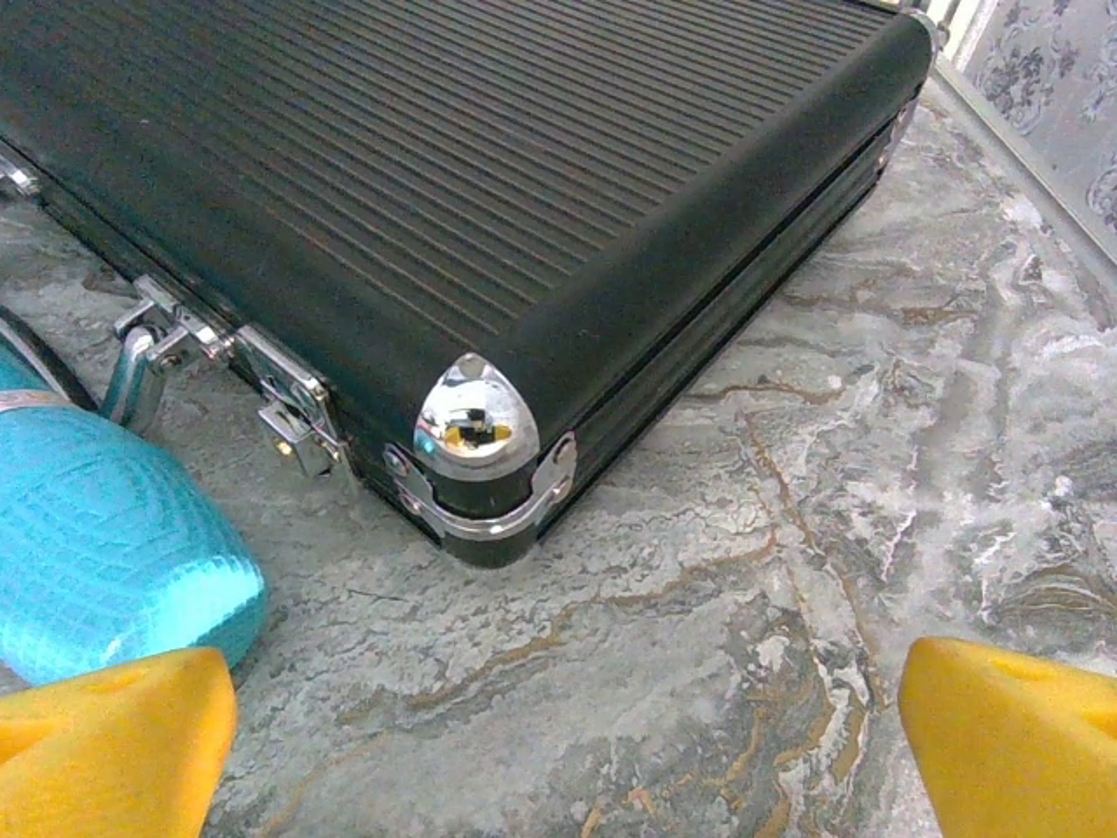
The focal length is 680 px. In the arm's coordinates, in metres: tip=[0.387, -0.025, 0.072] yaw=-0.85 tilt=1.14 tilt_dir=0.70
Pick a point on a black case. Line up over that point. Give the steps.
Black case: pixel (472, 227)
Going straight down, the gripper lands at: (562, 773)
Offset right in the image ≈ -0.017 m
Offset up in the image ≈ 0.080 m
Image right, in the arm's axes = (cos(yaw), sin(yaw)) = (cos(-0.85), sin(-0.85)) = (0.660, -0.751)
Image up, in the arm's axes = (-sin(yaw), cos(yaw)) = (0.751, 0.660)
Move = offset right × image right + offset up × image up = -0.017 × (0.660, -0.751) + 0.080 × (0.751, 0.660) = (0.049, 0.066) m
New position = tip + move = (0.387, -0.025) + (0.049, 0.066) = (0.436, 0.041) m
Length of the move = √(0.049² + 0.066²) = 0.082 m
Lined up to begin with (within 0.02 m)? 0.082 ≥ 0.02, so no
